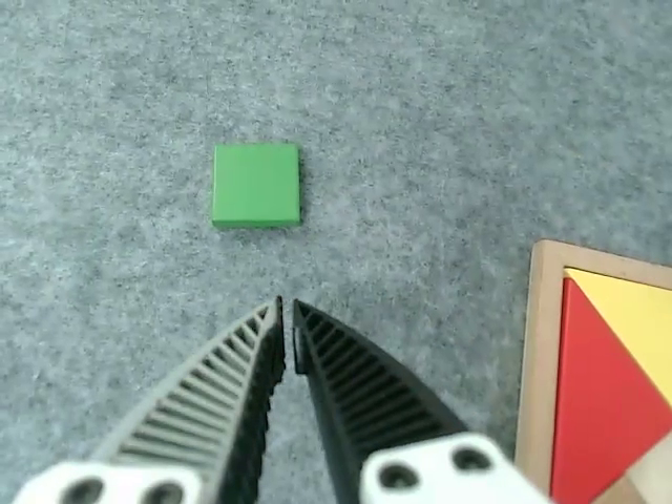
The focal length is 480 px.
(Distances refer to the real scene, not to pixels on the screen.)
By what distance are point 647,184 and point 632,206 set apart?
16 millimetres

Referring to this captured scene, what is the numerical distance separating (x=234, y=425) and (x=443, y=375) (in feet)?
0.38

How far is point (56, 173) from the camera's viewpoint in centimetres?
19.7

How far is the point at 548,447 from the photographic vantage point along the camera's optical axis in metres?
0.17

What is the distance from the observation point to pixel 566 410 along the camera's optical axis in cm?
17.2

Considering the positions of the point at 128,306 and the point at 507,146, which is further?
the point at 507,146

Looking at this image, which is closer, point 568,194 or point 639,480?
point 639,480

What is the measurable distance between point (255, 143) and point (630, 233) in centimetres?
16.9

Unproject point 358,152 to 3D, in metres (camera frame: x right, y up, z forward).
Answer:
(0.014, 0.043, 0.209)

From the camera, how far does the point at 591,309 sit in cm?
18.5

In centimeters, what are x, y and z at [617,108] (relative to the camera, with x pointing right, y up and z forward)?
(14.0, 6.9, 23.1)

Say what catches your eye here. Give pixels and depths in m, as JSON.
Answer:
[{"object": "green square", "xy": [254, 186], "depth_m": 0.191}]

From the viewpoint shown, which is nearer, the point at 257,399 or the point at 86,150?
the point at 257,399

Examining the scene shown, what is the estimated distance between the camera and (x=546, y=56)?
0.23m

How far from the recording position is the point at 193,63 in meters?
0.22

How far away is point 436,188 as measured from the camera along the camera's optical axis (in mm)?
207

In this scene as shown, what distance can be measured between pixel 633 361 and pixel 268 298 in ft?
0.46

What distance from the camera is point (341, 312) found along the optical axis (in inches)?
7.37
